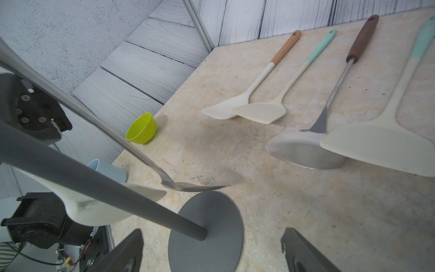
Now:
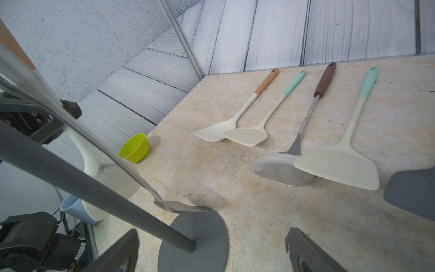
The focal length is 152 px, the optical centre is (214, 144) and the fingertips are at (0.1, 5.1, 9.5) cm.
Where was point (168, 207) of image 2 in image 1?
[178, 185]
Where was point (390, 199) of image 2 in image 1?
out of view
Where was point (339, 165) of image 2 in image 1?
[380, 144]
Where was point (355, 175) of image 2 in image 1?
[403, 157]
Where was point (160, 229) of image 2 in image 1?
[167, 217]
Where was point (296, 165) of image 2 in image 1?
[322, 145]
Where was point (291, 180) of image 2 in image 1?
[314, 163]
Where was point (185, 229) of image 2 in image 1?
[194, 216]
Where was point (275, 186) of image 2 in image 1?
[294, 169]
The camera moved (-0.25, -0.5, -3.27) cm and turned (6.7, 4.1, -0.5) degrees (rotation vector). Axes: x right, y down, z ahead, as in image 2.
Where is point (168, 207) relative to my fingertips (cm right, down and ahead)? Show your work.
Same point in image 1: (178, 185)
Lens distortion: small
Corrected for the turn = (178, 185) rotated by (-6.7, -4.1, 0.5) degrees = (164, 205)
Shift in x = 164 - 168 = -4 px, too small to triangulate
Depth by eye ~ 21.9 cm
Right of the camera ~ -6.6 cm
Down from the camera ~ 8.3 cm
Offset = (right, down, depth) - fingertips = (-6.6, 8.3, 21.9) - (0.1, 5.1, 9.5) = (-6.7, 3.2, 12.4) cm
Would closing now pinch that exact spot? no
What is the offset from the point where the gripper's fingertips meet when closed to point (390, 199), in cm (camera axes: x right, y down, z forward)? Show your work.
Same point in image 1: out of view, so can't triangulate
Depth by eye ~ 16.6 cm
Right of the camera ~ 19.3 cm
Down from the camera ~ 5.5 cm
Offset = (right, down, depth) - fingertips = (19.3, 5.5, 16.6) - (0.1, 5.1, 9.5) = (19.2, 0.4, 7.1) cm
Would closing now pinch that exact spot? no
